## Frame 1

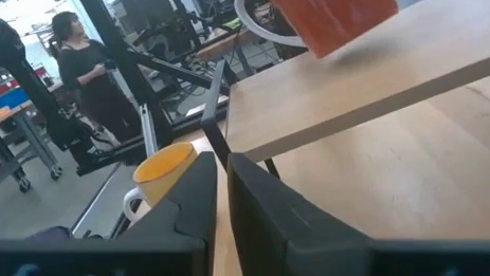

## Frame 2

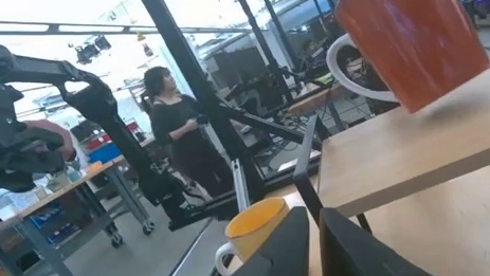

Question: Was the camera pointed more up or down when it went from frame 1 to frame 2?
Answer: up

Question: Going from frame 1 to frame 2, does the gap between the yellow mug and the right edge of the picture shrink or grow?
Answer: shrink

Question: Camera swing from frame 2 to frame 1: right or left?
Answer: right

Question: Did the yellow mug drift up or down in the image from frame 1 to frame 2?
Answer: down

